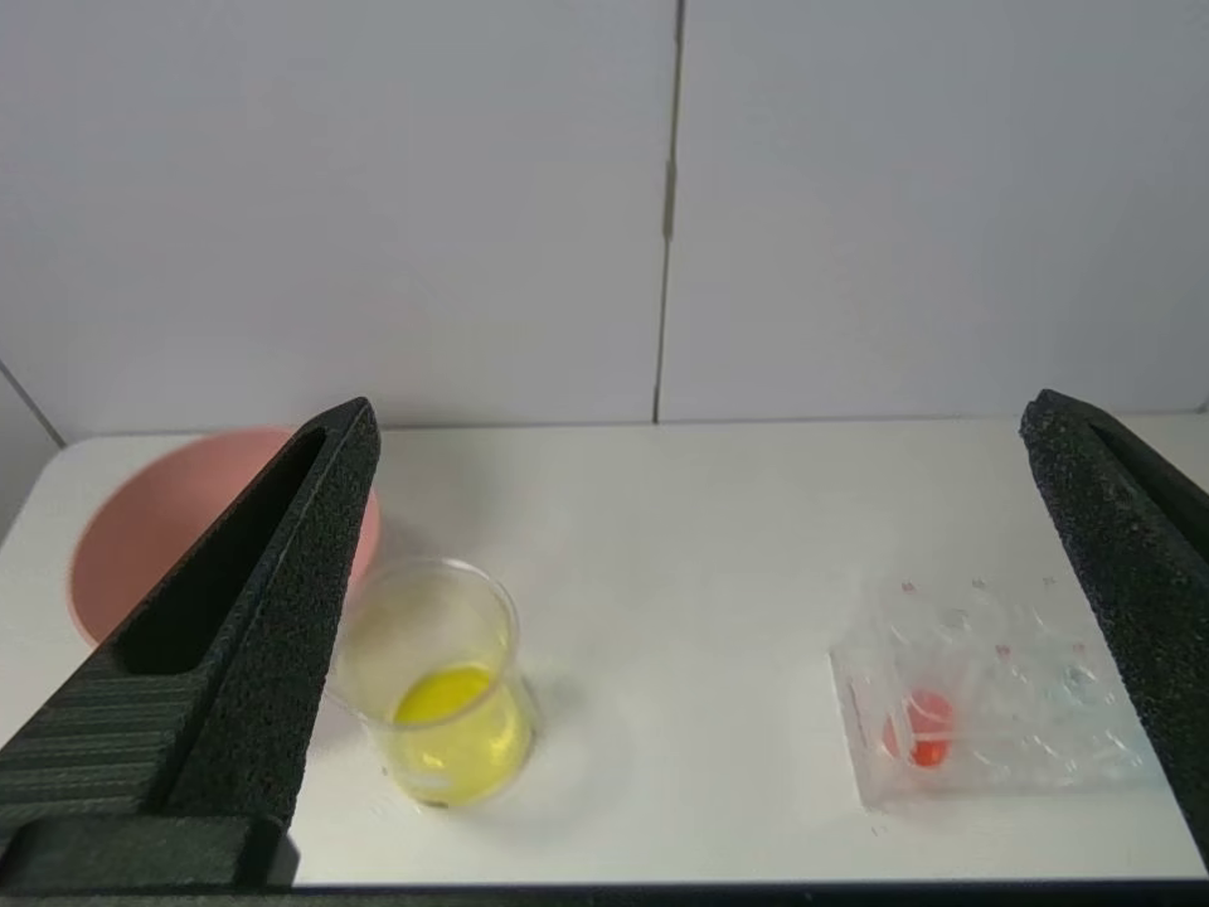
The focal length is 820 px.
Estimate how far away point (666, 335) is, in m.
0.504
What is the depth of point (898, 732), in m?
0.417
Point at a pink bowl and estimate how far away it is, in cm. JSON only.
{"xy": [160, 512], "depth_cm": 44.5}
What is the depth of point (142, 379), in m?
0.503
